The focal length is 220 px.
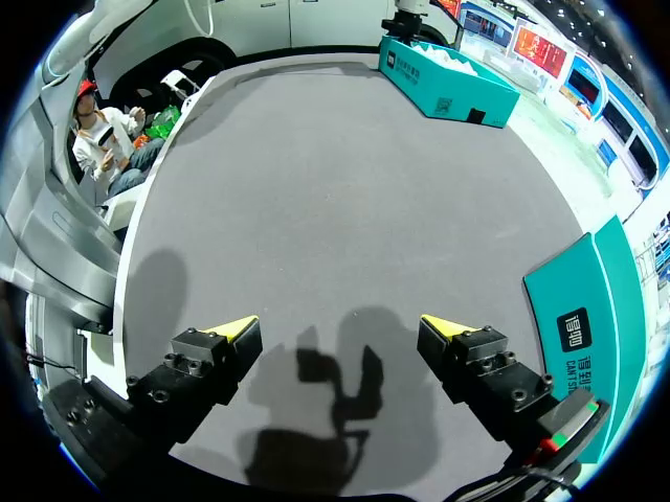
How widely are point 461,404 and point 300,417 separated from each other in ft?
0.594

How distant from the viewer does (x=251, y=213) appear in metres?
0.292

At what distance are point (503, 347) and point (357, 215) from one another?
0.245 meters

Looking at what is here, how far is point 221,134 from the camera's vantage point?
0.393 metres

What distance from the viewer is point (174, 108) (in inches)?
50.38

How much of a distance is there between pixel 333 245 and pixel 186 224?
0.228 m

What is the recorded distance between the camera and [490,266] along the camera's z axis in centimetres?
25.9

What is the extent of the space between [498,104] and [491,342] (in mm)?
633

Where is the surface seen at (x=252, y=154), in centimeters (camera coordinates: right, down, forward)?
(-15.0, -15.5, 35.3)

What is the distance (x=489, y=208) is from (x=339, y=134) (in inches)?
11.80

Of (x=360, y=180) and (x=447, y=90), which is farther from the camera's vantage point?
(x=447, y=90)

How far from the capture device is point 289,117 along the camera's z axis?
16.22 inches

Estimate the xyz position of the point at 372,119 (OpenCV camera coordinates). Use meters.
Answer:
(0.073, -0.255, 0.412)

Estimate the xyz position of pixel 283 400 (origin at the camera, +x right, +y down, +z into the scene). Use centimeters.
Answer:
(-5.6, 16.6, 18.3)

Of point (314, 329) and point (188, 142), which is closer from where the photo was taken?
point (314, 329)

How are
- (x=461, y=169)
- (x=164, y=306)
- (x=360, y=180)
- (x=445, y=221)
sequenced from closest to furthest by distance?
1. (x=164, y=306)
2. (x=445, y=221)
3. (x=360, y=180)
4. (x=461, y=169)

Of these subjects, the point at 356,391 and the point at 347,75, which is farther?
the point at 347,75

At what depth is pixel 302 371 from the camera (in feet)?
0.655

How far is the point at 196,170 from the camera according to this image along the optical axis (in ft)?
1.111

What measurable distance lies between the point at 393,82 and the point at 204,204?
0.621m

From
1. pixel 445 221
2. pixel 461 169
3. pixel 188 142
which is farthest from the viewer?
pixel 188 142

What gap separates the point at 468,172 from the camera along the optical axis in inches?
13.71

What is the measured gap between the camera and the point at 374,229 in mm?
283
